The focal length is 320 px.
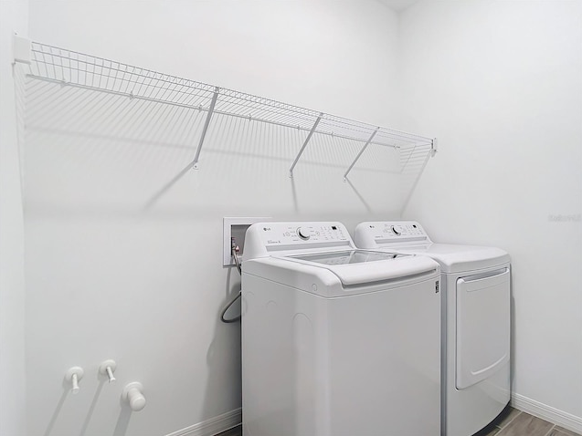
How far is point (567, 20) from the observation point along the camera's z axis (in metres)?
1.67

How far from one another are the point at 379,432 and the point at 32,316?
1387 mm

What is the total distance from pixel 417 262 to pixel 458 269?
0.26 meters

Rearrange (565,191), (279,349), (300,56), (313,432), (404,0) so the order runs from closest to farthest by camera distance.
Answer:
1. (313,432)
2. (279,349)
3. (565,191)
4. (300,56)
5. (404,0)

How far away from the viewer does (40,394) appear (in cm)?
125

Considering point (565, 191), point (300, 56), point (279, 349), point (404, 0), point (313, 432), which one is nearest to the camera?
point (313, 432)

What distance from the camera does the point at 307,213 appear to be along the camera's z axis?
2.02 meters

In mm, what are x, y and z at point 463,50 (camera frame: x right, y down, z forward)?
(1148, -1115, 2133)

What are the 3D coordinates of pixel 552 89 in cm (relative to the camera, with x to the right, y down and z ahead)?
(140, -69, 172)

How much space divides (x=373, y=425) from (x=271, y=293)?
2.00 ft

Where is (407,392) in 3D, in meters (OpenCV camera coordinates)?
(0.46, 0.69, 1.27)

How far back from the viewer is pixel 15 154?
1086 mm

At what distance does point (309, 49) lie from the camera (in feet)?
6.74

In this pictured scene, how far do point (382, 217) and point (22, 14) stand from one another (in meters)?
2.20

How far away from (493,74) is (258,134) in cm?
150

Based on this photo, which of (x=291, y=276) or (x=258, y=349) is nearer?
(x=291, y=276)

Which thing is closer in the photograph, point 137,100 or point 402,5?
point 137,100

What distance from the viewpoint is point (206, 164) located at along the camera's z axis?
5.41 feet

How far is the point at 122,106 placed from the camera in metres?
1.43

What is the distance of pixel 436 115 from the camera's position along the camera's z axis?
90.1 inches

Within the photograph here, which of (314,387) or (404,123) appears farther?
(404,123)

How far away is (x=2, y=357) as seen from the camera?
907 millimetres

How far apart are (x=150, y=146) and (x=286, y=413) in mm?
1291
